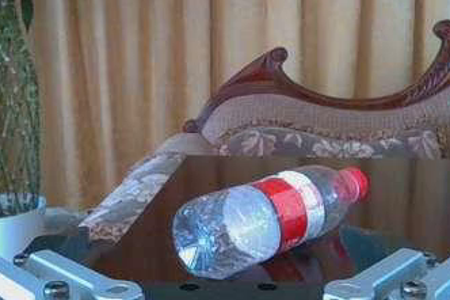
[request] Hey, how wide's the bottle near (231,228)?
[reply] Around 57 millimeters across.
